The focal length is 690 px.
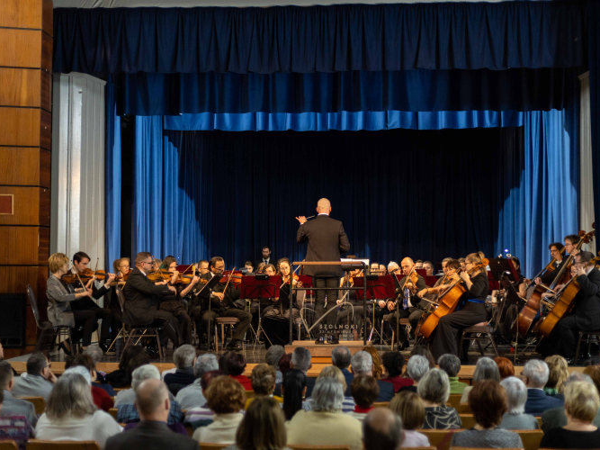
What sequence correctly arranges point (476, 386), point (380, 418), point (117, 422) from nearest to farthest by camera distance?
1. point (380, 418)
2. point (476, 386)
3. point (117, 422)

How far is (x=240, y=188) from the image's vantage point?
1687 centimetres

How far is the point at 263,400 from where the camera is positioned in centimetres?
259

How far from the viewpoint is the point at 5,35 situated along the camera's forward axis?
8.46 metres

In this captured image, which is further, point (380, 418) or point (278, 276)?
point (278, 276)

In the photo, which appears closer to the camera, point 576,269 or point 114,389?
point 114,389

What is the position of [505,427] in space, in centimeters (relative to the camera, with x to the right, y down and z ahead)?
(104, 103, 346)

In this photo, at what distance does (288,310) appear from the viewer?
9.71 meters

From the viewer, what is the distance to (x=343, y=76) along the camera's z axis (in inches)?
417

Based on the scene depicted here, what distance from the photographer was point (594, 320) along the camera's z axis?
23.7ft

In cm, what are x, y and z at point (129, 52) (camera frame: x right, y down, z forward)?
(-230, -233, 932)

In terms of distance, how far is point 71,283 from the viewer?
27.6 feet

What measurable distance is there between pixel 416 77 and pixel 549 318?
439 centimetres

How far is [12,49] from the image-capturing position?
846 centimetres

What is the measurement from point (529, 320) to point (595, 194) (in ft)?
6.55

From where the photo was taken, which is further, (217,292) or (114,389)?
(217,292)

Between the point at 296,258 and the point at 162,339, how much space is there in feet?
25.7

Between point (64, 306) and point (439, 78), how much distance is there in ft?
20.4

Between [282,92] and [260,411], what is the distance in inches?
332

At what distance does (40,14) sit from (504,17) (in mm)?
5894

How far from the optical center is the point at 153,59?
30.7 ft

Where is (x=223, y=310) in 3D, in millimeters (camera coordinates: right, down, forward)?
(-1054, 1173, 9476)

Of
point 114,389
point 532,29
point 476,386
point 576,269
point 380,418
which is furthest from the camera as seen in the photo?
point 532,29
